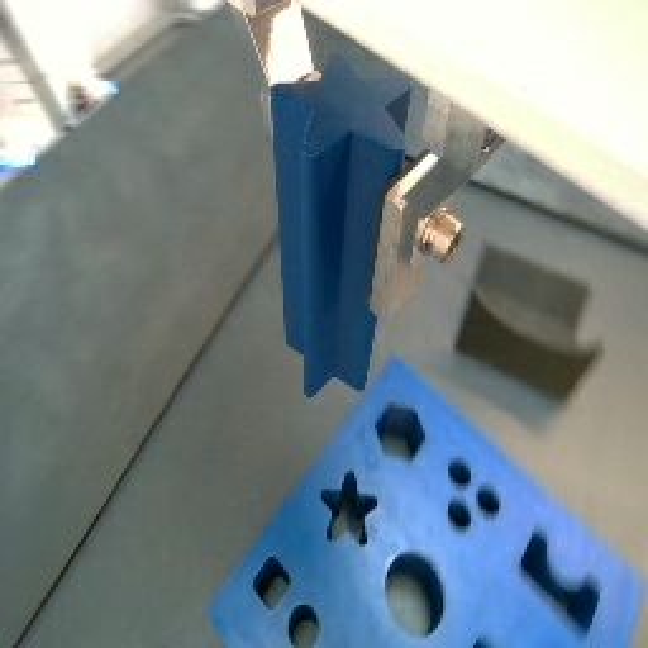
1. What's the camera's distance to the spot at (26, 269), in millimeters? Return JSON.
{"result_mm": 344}
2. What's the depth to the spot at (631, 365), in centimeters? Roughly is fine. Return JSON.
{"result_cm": 43}
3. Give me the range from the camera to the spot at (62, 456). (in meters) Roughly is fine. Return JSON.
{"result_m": 0.35}
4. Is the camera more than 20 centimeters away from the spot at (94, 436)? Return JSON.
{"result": true}
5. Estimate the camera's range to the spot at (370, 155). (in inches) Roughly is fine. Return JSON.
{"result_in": 5}
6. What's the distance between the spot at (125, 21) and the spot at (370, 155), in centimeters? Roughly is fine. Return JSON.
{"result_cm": 99}
